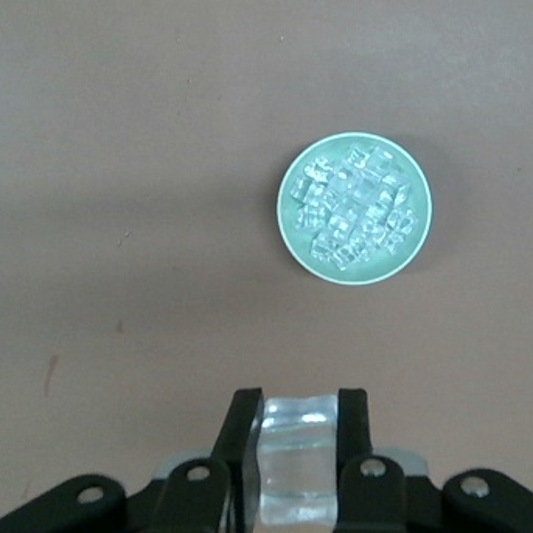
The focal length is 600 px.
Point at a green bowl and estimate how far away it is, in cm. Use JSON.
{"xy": [383, 266], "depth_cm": 54.3}
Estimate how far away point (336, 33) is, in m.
0.554
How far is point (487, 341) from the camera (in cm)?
59.7
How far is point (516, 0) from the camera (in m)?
0.548
